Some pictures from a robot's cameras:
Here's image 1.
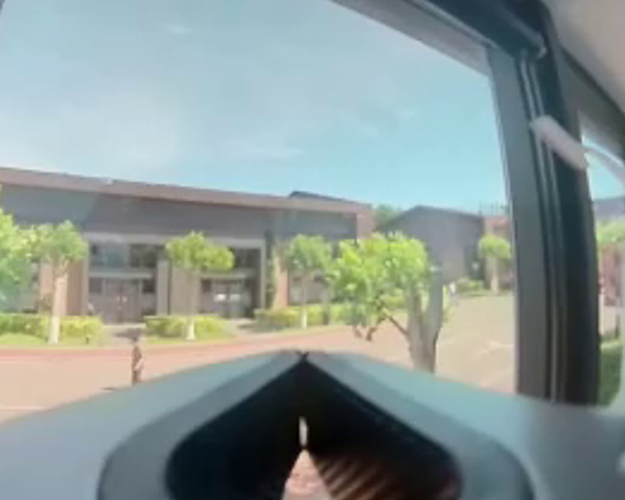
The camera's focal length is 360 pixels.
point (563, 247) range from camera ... 551 millimeters.
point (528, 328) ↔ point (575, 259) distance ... 143 millimeters.
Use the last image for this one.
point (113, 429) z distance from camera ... 66 millimeters.
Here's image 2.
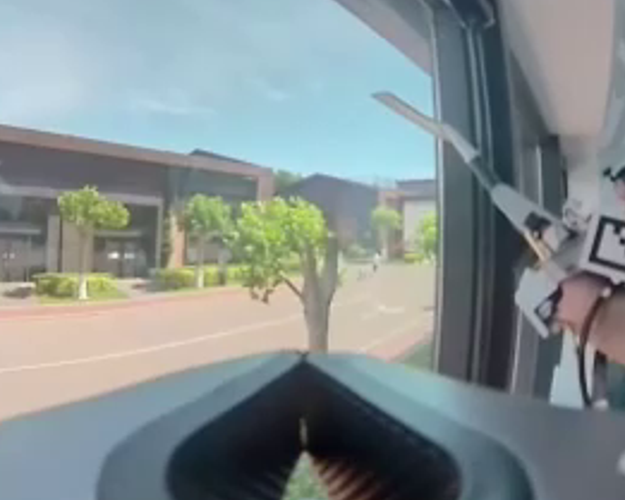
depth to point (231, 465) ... 79 millimeters.
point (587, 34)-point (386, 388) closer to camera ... Point (386, 388).
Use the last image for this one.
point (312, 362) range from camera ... 103 millimeters.
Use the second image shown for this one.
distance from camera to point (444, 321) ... 617 millimeters.
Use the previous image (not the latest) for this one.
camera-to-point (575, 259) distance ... 545 millimeters.
